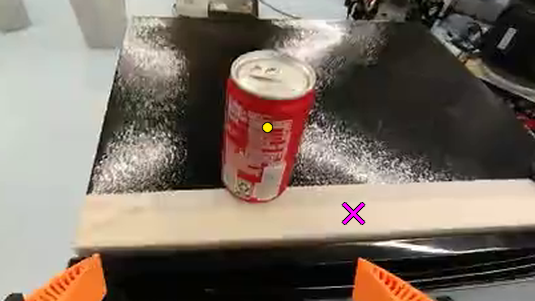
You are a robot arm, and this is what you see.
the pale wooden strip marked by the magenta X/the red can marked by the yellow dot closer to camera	The red can
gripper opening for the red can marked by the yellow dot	5.6 cm
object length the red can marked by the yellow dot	11.3 cm
